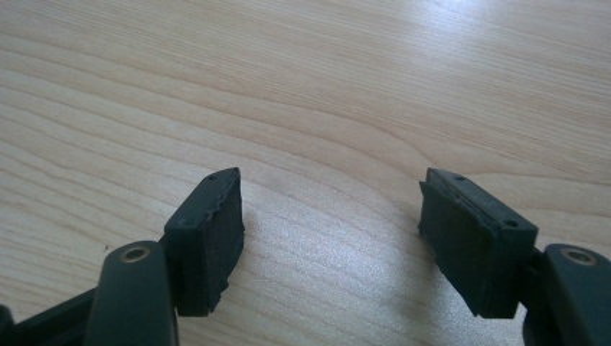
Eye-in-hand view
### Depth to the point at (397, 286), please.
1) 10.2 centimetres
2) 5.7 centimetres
1

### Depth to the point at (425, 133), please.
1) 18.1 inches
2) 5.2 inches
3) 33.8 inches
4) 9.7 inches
2

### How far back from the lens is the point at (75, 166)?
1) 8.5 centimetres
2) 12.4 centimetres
2

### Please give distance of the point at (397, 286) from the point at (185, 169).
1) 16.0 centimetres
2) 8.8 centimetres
2

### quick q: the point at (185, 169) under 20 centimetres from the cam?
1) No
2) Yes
2

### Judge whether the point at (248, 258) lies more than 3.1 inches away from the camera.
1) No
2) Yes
2

